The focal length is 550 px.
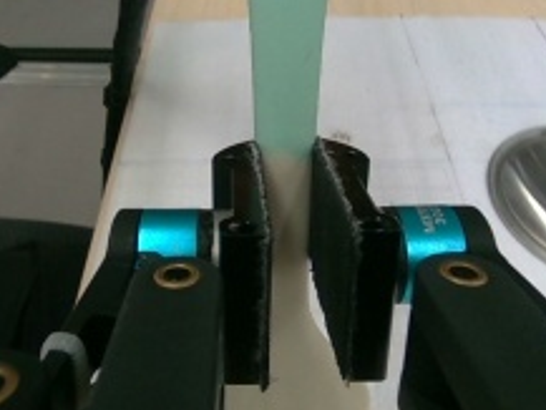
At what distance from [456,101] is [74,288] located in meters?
0.349

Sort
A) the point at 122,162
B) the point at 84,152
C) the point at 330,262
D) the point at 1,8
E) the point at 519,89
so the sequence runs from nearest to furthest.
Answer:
1. the point at 330,262
2. the point at 122,162
3. the point at 519,89
4. the point at 84,152
5. the point at 1,8

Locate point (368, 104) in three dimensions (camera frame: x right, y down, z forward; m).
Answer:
(0.078, -0.084, 0.454)

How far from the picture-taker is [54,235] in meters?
0.515

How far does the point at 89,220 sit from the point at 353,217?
114.4 cm

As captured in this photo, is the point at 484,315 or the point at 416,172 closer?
the point at 484,315

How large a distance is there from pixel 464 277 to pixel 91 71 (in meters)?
1.530

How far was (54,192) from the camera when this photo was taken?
3.915 feet

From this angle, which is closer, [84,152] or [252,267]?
[252,267]

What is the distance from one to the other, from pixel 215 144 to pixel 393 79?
0.172 m

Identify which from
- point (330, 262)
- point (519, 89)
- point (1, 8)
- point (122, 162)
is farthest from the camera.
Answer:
point (1, 8)

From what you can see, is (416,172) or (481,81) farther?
(481,81)

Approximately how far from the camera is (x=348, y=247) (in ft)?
0.258

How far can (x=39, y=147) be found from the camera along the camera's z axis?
1.282 m

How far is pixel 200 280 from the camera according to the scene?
68mm

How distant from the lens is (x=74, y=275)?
450 millimetres

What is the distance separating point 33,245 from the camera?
0.488 metres

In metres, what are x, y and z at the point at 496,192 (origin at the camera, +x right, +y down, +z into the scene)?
(0.154, -0.009, 0.391)

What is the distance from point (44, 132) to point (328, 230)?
4.479 feet

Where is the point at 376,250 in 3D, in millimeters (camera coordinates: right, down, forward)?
(14, 6, 75)

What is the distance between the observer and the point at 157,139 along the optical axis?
42.3 cm

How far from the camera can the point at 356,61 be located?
494 mm

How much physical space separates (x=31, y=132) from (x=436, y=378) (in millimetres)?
1406
